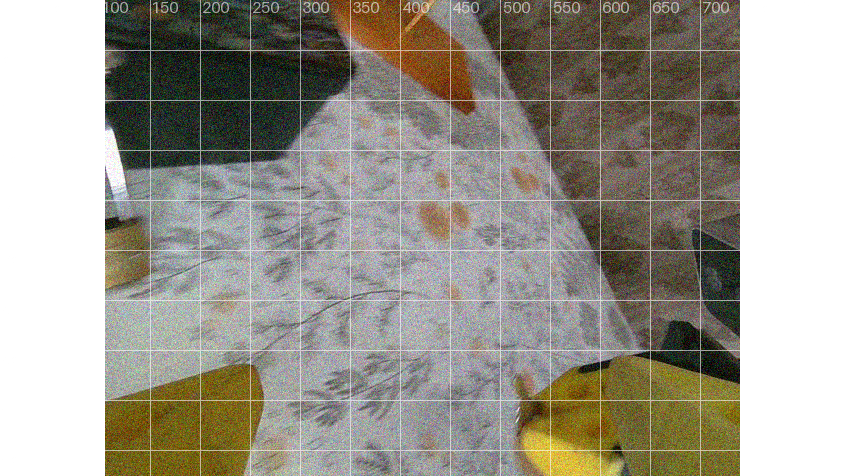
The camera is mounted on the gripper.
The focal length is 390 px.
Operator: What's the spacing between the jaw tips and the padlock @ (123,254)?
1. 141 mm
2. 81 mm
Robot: 1
